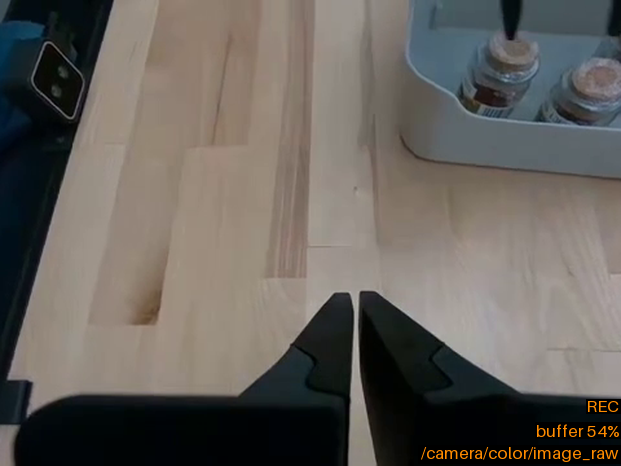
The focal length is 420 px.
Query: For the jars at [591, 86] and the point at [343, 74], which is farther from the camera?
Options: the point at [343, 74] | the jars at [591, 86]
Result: the point at [343, 74]
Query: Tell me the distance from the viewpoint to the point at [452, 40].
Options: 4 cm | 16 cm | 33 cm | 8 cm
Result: 33 cm
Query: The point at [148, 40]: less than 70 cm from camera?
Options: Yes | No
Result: Yes
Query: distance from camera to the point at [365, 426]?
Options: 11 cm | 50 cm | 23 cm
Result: 23 cm
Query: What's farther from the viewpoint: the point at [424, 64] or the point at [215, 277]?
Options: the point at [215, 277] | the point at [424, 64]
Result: the point at [424, 64]
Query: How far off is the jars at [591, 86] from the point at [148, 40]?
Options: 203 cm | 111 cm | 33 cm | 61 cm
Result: 33 cm
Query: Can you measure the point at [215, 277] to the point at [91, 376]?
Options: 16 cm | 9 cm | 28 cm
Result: 9 cm
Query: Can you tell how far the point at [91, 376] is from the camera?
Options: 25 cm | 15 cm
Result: 25 cm
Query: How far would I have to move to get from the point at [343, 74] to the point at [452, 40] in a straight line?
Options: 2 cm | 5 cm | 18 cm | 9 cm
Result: 9 cm
